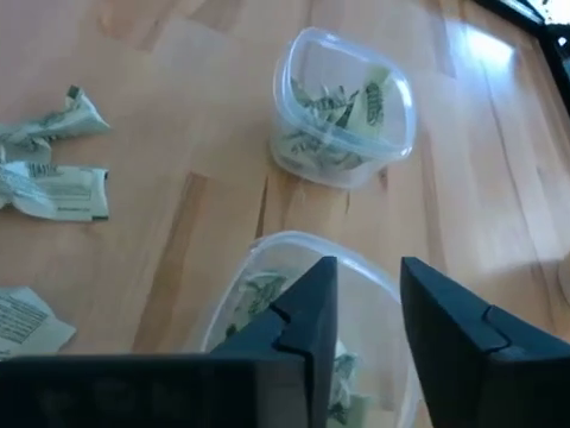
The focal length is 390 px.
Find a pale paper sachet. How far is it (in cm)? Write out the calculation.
Position in the image: (56, 192)
Endpoints: (34, 215), (41, 163)
Apparent span = √((41 − 34)² + (215 − 163)²) = 52 px
Physical span ≈ 2.5 cm
Distance from the camera = focal length × physical span / apparent span = 390 × 2.5 / 52 = 18.8 cm
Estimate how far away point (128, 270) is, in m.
0.181
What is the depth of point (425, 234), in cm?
27.6
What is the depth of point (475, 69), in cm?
43.6
